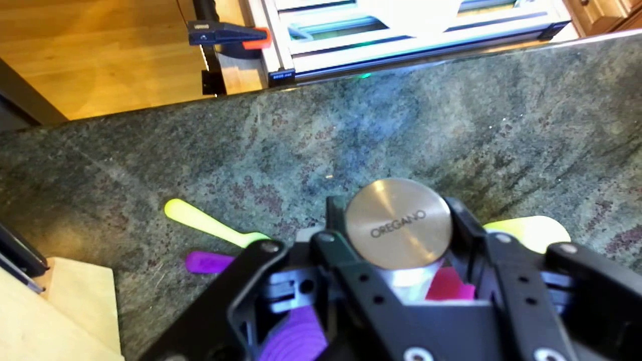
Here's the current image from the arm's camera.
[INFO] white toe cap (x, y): No white toe cap in this image
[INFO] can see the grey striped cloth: No
